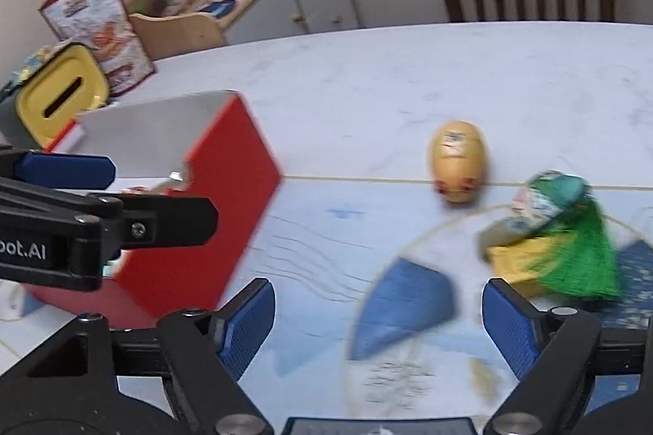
Q: Before I go further, how long is the yellow toy @ (x=459, y=148)?
A. 3.3 cm
B. 0.7 cm
C. 1.6 cm
D. 6.9 cm
A: D. 6.9 cm
Q: More than 2.1 cm wide: is that true of the yellow toy @ (x=459, y=148)?
A. Yes
B. No
A: A. Yes
Q: Which is nearer to us in this shot, the red box or the yellow toy @ (x=459, y=148)?
A. the yellow toy
B. the red box
A: A. the yellow toy
